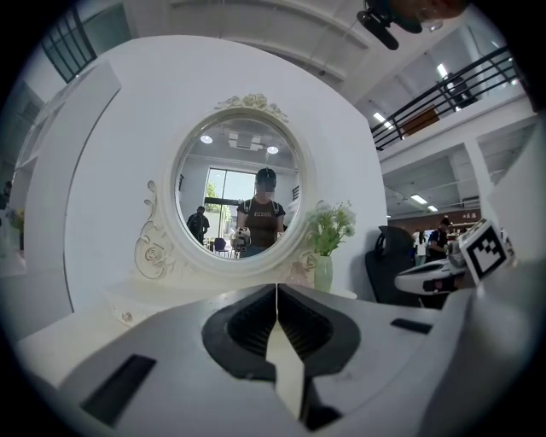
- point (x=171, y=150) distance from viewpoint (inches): 13
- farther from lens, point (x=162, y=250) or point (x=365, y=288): point (x=365, y=288)
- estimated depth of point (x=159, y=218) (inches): 12
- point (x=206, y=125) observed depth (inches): 15
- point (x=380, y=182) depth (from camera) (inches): 27
